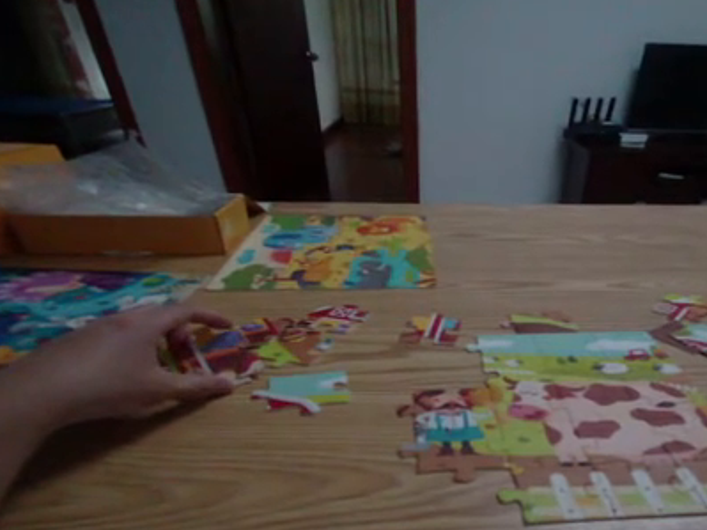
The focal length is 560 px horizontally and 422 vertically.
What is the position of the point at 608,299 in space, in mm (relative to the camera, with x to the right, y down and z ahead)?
(253, 44, 522)

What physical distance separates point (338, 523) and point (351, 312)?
0.281m

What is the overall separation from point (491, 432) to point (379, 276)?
311 millimetres

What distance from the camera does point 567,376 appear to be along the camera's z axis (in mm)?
393

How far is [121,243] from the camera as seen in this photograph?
715mm

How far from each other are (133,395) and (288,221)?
1.720 ft

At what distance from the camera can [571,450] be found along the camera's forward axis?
310 mm

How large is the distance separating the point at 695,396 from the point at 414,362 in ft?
0.700

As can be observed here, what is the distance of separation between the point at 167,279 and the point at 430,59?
2.320m

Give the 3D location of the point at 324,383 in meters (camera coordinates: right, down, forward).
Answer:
(-0.021, 0.117, 0.414)

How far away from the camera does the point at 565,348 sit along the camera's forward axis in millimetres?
434

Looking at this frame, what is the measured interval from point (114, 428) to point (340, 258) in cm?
36.0

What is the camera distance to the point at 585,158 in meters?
2.517

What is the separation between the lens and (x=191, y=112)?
2804 mm

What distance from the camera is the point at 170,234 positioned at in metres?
0.705

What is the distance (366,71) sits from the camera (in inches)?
259.81

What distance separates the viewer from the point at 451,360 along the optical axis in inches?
16.95

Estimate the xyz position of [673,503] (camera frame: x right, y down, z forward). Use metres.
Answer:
(0.174, 0.172, 0.258)
